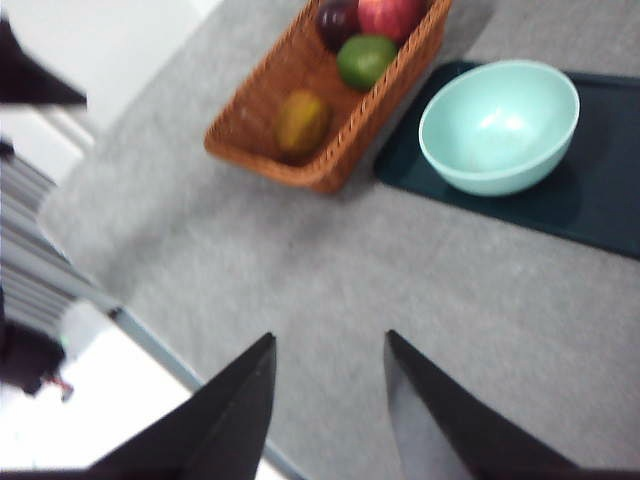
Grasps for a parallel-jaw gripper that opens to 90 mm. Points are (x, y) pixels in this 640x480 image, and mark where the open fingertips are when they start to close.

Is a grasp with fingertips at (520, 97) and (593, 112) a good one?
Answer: No

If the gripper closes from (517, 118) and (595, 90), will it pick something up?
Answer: Yes

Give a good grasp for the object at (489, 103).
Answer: [[495, 170], [508, 222]]

